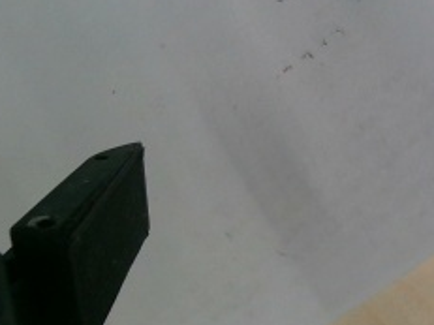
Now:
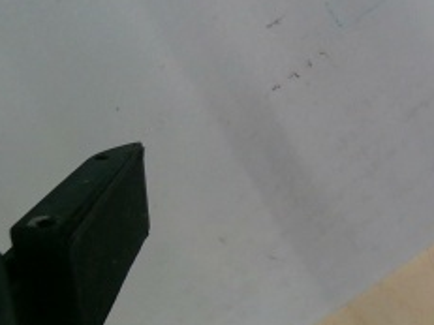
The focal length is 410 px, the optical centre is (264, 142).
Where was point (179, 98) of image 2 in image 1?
[181, 80]
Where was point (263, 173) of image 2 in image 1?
[274, 163]
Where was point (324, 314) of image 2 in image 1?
[338, 315]
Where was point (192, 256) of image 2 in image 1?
[196, 252]
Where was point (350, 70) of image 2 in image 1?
[369, 49]
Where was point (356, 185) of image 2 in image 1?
[374, 175]
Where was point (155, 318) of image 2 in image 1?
[156, 319]
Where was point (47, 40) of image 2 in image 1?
[36, 16]
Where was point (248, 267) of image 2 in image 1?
[257, 265]
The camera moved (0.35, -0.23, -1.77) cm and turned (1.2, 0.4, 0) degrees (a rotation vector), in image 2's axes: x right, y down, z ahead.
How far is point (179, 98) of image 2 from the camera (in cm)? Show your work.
In image 1: (181, 80)
Lens distortion: small
Without the rotation = (181, 80) rotated by (-1.2, -0.4, 0) degrees = (178, 89)
Shift in y = 89 − 98 = -9 px, too small to triangulate
Estimated depth ≈ 20.3 cm
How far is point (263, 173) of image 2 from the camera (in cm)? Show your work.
In image 1: (274, 163)
Lens distortion: small
Without the rotation = (274, 163) rotated by (-1.2, -0.4, 0) degrees = (271, 172)
Shift in x = 271 − 263 = 8 px, too small to triangulate
Estimated depth ≈ 20.8 cm
